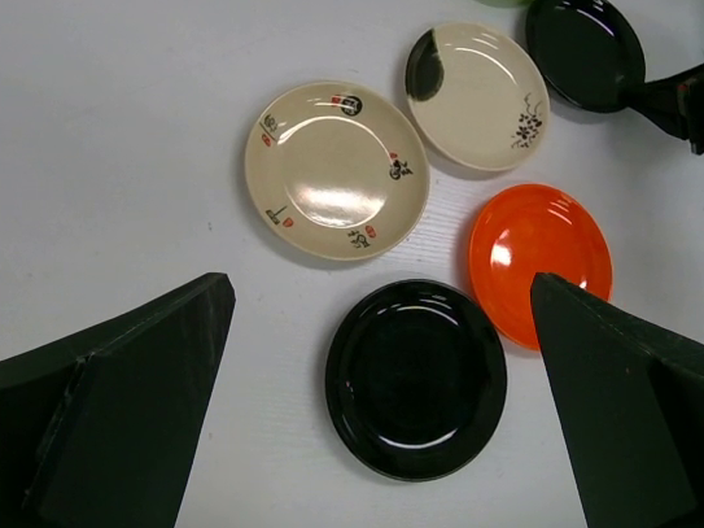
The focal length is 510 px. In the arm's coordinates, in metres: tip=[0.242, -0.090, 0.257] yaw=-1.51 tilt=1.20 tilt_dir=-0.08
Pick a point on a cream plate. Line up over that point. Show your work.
Cream plate: pixel (477, 94)
Going straight down, the gripper lands at: (278, 338)
Offset right in the picture ≈ 0.172 m
Offset up in the picture ≈ 0.233 m
Picture right, in the arm's axes = (cos(yaw), sin(yaw)) = (cos(-1.51), sin(-1.51)) = (0.061, -0.998)
Picture up, in the arm's axes = (-sin(yaw), cos(yaw)) = (0.998, 0.061)
Move = offset right · picture right + offset up · picture up = 0.172 · (0.061, -0.998) + 0.233 · (0.998, 0.061) = (0.243, -0.157) m
Target = tip + move = (0.242, -0.090) + (0.243, -0.157) = (0.485, -0.247) m
Length of the move = √(0.243² + (-0.157)²) = 0.289 m
Lined up to begin with (within 0.02 m)? 0.289 ≥ 0.02, so no
